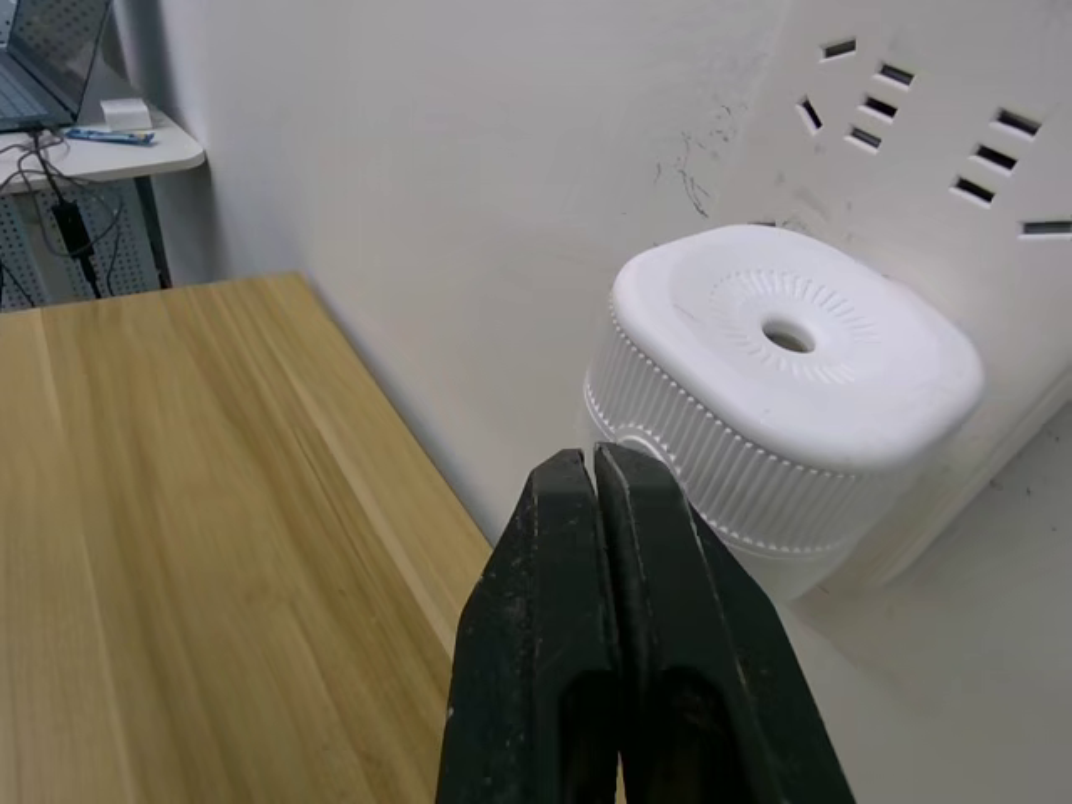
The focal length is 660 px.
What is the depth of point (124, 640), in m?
0.28
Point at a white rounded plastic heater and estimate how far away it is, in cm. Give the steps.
Location: (783, 376)
Opposite edges: (636, 257), (899, 493)
Span in the image = √((899 − 636)² + (493 − 257)²) = 353 px
Real span ≈ 5.3 cm
Distance = focal length × real span / span in the image = 660 × 5.3 / 353 = 9.9 cm
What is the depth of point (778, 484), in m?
0.09
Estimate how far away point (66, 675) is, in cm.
26.9
